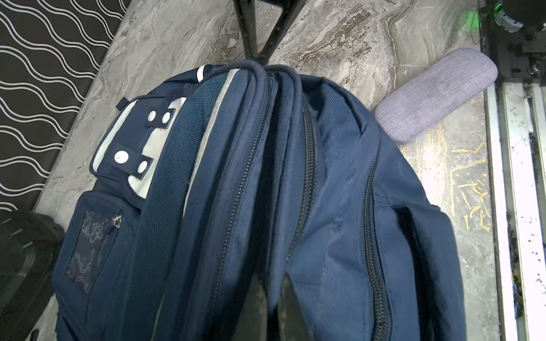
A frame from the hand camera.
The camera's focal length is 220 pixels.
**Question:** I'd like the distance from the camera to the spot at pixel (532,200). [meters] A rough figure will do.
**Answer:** I'd estimate 0.24 meters.

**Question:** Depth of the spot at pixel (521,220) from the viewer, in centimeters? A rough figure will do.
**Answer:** Estimated at 24 centimeters.

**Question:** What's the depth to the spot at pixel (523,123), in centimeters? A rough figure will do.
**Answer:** Close to 26 centimeters.

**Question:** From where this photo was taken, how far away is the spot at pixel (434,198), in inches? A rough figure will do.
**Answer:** It's roughly 10 inches from the lens.

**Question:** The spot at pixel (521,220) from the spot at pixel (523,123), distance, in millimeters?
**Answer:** About 112 millimeters, straight-line.

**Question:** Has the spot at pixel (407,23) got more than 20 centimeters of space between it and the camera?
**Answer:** Yep.

